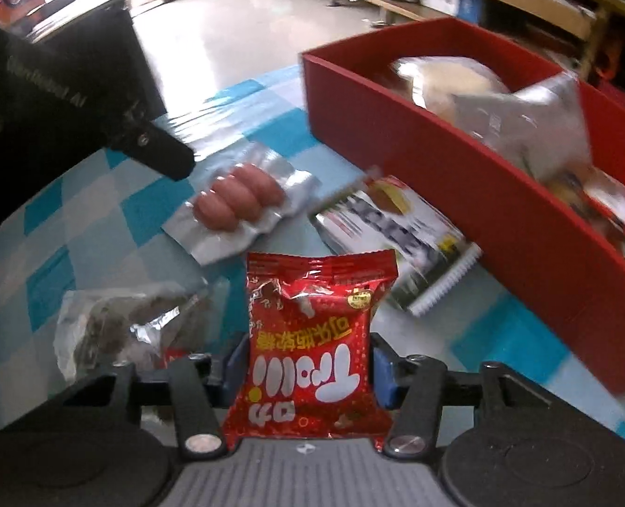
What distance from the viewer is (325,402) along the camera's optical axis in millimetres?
121

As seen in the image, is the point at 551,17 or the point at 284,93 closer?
the point at 284,93

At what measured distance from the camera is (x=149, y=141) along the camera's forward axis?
0.420 feet

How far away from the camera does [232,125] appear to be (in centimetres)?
27.8

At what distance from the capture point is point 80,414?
5.4 cm

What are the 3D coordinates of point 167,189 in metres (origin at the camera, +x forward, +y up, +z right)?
(0.242, 0.048, -0.108)

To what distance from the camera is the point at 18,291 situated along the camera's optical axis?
0.21 m

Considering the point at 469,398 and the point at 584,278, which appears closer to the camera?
the point at 469,398

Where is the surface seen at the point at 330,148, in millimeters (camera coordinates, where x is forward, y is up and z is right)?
(247, 77, 13)

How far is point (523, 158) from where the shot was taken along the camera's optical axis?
170mm

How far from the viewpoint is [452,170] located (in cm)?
16.2

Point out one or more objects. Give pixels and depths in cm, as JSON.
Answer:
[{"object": "red snack packet", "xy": [309, 350], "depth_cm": 13.2}, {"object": "red box", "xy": [465, 179], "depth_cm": 15.8}]

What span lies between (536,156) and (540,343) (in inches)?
4.24

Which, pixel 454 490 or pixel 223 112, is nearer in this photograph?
pixel 454 490

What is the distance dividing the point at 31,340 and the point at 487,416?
0.875ft

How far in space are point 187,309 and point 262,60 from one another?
1.05m

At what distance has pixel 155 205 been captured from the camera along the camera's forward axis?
23.3cm

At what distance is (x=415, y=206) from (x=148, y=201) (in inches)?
7.33
